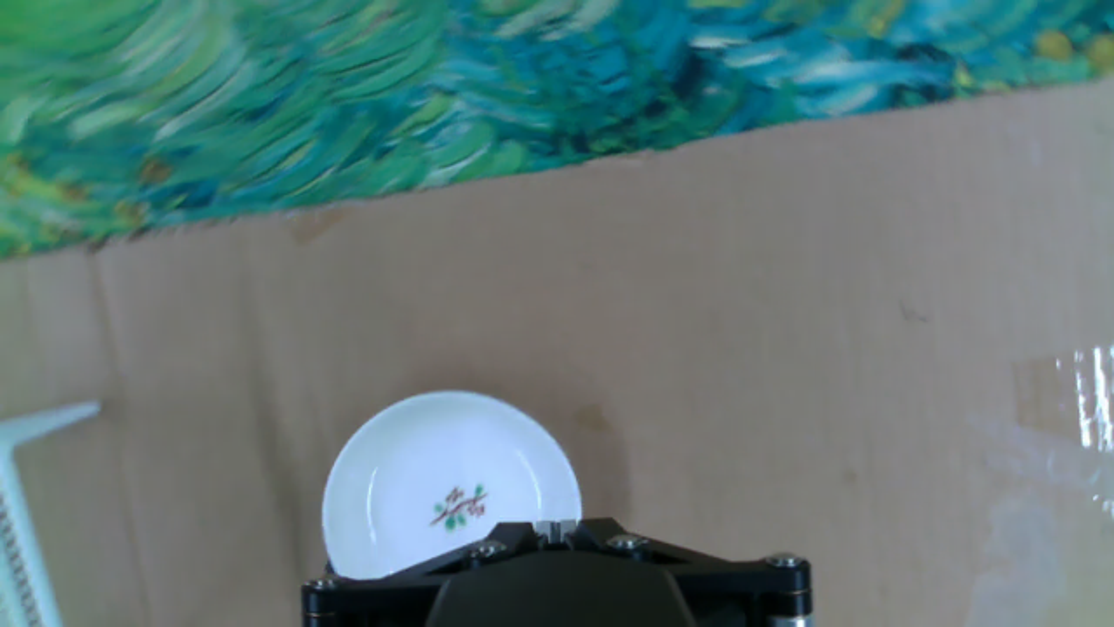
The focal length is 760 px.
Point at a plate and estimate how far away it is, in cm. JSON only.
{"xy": [449, 467], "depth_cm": 32.4}
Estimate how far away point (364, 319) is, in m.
0.330
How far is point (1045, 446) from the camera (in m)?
0.333
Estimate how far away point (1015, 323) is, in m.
0.330
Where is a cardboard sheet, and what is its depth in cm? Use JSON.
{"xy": [759, 303], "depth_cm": 33.0}
